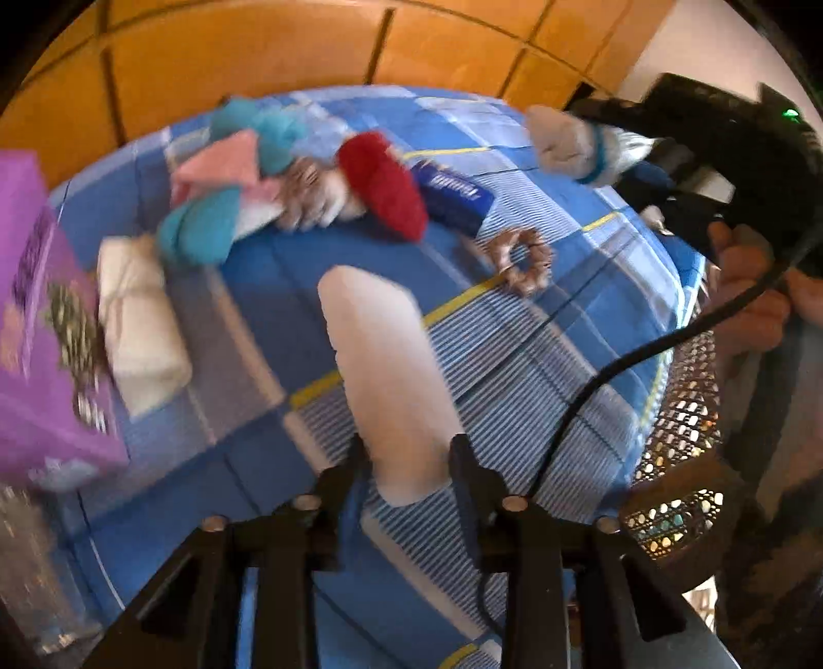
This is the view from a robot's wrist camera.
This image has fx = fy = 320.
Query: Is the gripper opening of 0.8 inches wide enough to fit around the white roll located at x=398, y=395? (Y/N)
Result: N
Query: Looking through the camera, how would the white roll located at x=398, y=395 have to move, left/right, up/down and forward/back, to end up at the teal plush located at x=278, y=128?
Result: left: 3 inches, then up: 7 inches, then forward: 2 inches
